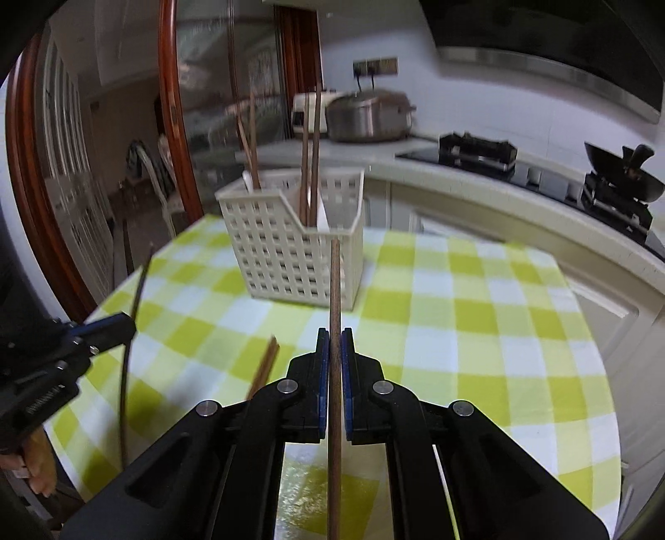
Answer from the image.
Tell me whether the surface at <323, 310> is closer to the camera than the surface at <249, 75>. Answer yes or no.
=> Yes.
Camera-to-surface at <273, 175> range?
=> 30.1 centimetres.
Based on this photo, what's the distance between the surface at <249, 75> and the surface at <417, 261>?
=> 132.1 centimetres.
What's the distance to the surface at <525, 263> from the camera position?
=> 35.6 centimetres.
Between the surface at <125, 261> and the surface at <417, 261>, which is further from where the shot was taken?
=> The surface at <125, 261>.
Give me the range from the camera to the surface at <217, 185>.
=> 116.1 centimetres.
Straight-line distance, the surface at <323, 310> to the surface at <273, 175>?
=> 18.0 centimetres.
